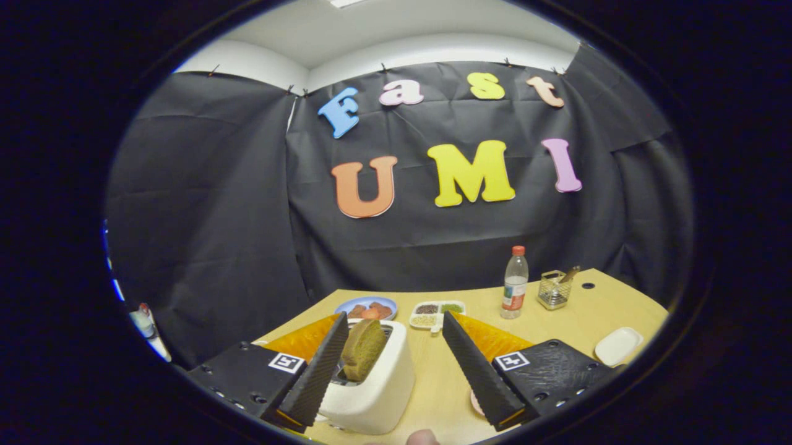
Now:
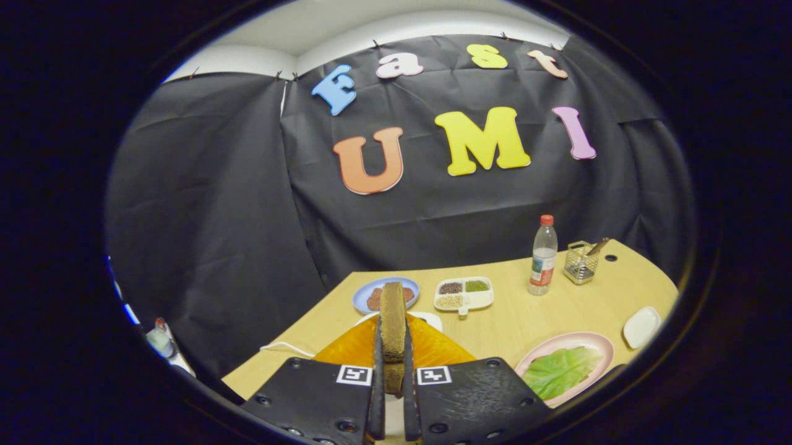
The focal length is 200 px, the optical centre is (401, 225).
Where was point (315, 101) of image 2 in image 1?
[320, 121]
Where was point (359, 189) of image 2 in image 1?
[351, 212]
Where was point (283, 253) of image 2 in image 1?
[273, 264]
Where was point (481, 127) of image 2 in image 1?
[470, 160]
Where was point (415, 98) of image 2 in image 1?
[412, 129]
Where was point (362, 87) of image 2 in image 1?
[365, 112]
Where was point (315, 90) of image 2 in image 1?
[322, 110]
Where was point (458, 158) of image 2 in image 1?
[446, 190]
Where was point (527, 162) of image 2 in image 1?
[511, 195]
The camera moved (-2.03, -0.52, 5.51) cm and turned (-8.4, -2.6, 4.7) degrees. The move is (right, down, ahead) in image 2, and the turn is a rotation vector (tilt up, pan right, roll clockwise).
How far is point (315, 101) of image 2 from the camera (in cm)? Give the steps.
Match in image 1: (320, 121)
Lens distortion: too large to triangulate
Estimated depth ≈ 78.3 cm
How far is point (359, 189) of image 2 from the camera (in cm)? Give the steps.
Match in image 1: (351, 212)
Lens distortion: small
Corrected for the turn = (351, 212) rotated by (8.4, 2.6, -4.7) degrees = (358, 186)
Shift in y = 186 − 189 = -3 px, too small to triangulate
Estimated depth ≈ 84.4 cm
